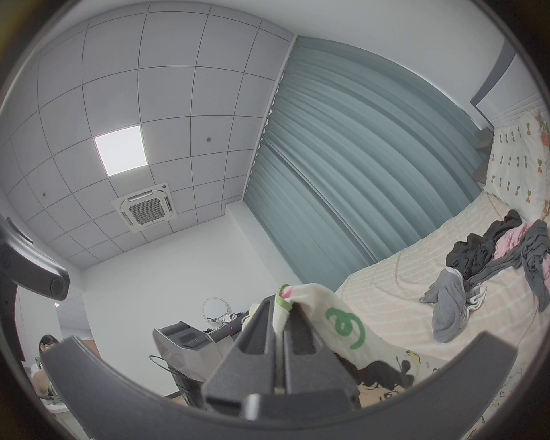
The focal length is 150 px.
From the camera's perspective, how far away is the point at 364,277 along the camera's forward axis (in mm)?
1246

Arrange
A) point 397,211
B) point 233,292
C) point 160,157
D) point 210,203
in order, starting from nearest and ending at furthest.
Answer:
point 397,211
point 160,157
point 233,292
point 210,203

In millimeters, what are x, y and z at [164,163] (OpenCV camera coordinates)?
(-1531, -788, 1693)

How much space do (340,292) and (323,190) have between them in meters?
1.21

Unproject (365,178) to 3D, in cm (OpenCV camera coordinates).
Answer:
(95.0, -43.0, 136.3)

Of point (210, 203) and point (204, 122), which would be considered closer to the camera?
point (204, 122)

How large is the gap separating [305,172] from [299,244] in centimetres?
122.2

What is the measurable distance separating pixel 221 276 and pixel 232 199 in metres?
1.73

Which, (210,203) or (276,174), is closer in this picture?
(276,174)

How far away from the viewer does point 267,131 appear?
2.20 m

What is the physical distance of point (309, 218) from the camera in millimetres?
2150

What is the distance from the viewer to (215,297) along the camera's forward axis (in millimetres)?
2518

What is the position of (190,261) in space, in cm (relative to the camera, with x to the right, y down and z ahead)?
(-172.6, 85.5, 274.5)

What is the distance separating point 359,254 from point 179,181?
2.83m

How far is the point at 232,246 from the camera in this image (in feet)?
10.59

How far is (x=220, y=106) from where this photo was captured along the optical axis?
61.13 inches

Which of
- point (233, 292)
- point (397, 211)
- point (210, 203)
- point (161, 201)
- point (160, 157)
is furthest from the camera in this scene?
point (210, 203)

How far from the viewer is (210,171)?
7.700 ft

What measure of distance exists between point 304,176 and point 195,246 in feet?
8.58

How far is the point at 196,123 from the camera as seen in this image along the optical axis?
155.5 cm

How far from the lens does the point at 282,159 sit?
7.166 ft

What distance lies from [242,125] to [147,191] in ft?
5.83

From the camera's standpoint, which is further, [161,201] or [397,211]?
[161,201]
